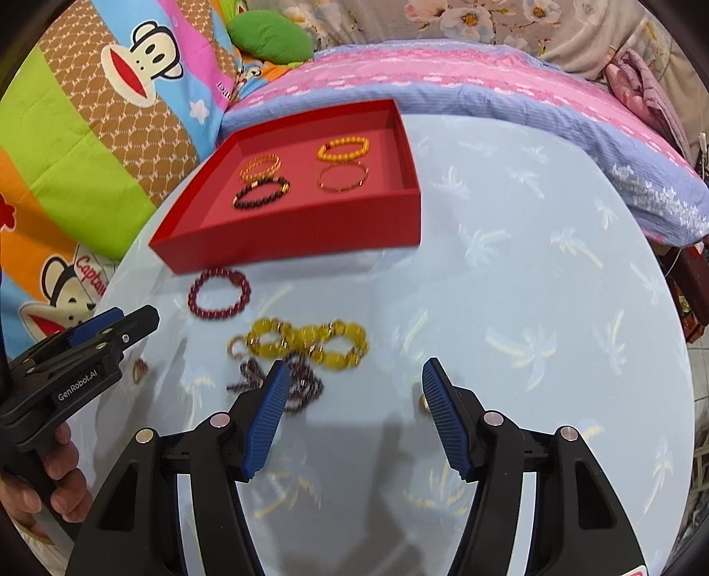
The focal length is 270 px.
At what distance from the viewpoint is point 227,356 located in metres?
0.181

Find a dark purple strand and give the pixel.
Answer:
(303, 385)

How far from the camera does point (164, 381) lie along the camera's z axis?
177mm

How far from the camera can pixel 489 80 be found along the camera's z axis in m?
0.383

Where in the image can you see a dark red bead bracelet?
(218,293)

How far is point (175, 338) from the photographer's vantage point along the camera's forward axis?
19.9 cm

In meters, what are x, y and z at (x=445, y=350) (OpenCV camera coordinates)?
(0.054, 0.031, 0.157)

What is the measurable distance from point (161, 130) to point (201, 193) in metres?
0.229

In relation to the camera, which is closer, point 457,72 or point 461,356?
point 461,356

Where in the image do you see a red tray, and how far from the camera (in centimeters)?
[293,233], 19.1 centimeters

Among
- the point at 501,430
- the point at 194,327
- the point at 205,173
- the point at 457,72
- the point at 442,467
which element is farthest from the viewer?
the point at 457,72

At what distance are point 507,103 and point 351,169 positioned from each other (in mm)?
319

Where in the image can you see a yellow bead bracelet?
(310, 344)

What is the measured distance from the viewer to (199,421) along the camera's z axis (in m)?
0.156

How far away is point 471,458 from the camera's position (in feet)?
0.205

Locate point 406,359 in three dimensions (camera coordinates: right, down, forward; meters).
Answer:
(0.030, 0.037, 0.159)

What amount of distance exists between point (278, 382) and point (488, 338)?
0.409ft

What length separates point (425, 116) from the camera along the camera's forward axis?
345 millimetres

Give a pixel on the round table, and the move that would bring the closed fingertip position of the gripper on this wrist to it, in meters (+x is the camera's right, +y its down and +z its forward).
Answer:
(532, 310), offset (0.118, -0.028, 0.028)

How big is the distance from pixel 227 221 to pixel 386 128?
0.881 feet

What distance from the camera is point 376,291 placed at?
0.618 ft

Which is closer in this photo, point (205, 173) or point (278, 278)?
point (278, 278)
